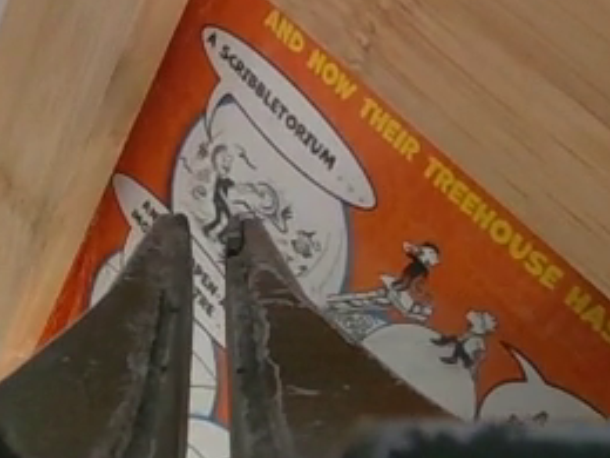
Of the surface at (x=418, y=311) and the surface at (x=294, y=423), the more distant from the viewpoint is the surface at (x=418, y=311).
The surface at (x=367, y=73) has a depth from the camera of 13.3 cm.
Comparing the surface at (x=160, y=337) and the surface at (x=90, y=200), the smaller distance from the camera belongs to the surface at (x=160, y=337).
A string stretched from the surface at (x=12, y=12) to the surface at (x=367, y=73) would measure 7.7 cm.
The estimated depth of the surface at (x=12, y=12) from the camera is 17.7 cm.
